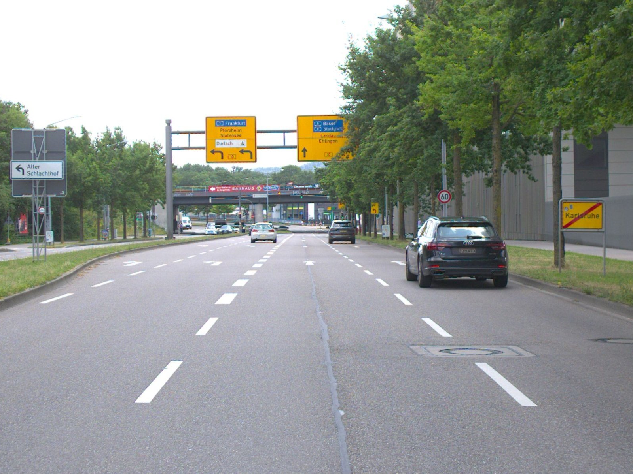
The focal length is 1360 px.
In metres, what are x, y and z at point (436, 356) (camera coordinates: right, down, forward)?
(1.25, 1.23, 14.07)

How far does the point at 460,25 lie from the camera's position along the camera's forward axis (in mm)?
42219

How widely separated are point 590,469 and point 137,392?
4320 mm

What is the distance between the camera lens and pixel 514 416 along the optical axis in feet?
32.8

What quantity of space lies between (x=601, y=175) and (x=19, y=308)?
55222 millimetres

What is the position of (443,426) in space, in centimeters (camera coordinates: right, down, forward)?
(89, 133, 954)

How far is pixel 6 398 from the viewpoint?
1075cm

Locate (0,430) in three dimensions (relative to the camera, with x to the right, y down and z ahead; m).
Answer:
(-2.14, 1.30, 9.18)

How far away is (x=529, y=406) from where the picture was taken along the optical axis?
10490mm

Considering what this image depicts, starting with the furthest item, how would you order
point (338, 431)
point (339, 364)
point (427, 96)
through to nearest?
point (427, 96) → point (339, 364) → point (338, 431)

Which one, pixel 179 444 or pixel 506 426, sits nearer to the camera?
pixel 179 444

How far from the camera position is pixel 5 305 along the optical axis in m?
19.9

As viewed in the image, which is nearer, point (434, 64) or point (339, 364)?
point (339, 364)

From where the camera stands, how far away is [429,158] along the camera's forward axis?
215 ft

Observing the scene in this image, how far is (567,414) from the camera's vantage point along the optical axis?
10208 mm

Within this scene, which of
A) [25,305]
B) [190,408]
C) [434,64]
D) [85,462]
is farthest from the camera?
[434,64]

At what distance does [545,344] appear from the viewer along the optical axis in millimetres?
15445

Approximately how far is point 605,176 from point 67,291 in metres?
50.9

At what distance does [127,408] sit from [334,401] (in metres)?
1.63

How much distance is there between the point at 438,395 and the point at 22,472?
4.27 meters

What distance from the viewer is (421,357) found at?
45.6ft

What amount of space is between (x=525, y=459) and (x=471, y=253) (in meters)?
17.6

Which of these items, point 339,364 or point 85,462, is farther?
point 339,364
